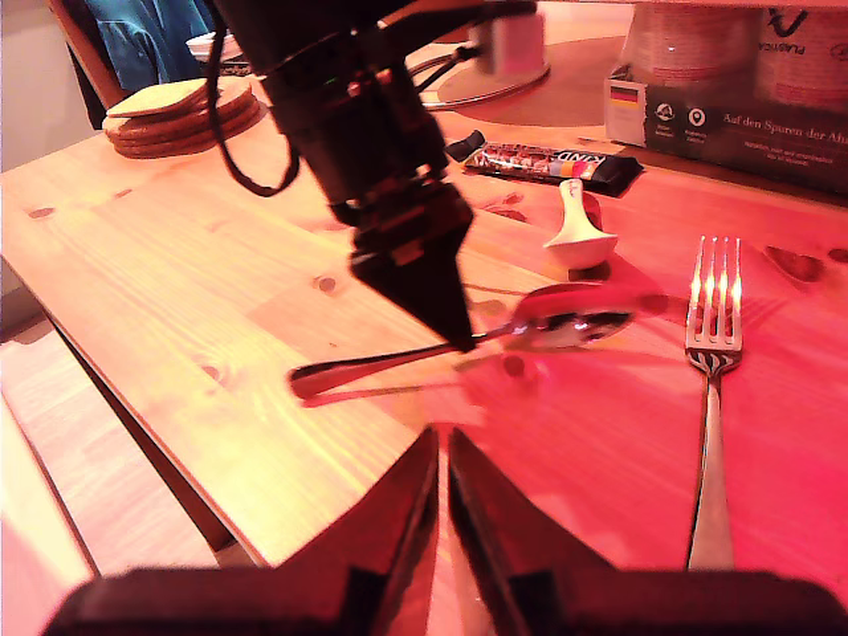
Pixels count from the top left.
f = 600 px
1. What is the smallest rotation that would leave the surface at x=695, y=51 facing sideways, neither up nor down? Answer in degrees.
0 degrees
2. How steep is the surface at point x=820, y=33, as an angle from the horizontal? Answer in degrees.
88 degrees
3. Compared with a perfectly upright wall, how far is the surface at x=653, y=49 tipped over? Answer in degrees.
1 degree
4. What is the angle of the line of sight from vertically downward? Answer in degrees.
53 degrees
